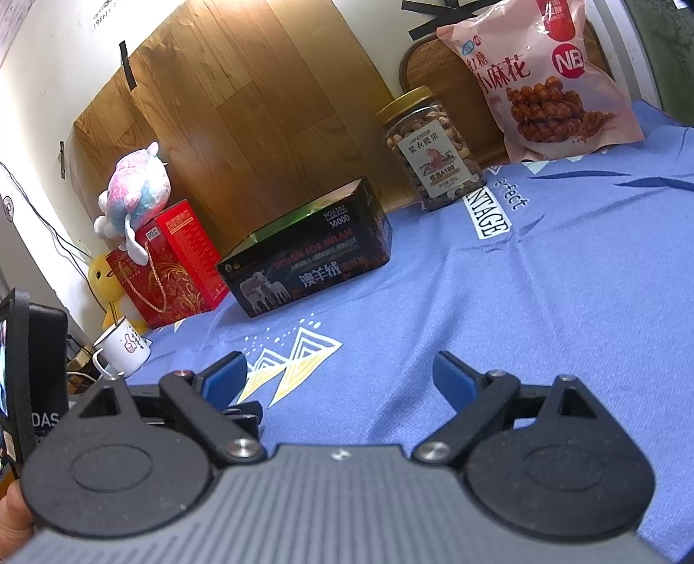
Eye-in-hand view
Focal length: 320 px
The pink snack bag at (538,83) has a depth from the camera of 0.266 metres.
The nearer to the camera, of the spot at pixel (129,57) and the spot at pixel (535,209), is the spot at pixel (535,209).
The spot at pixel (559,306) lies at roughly 0.160 metres from the camera.
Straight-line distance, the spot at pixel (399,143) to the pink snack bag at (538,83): 0.196 metres.
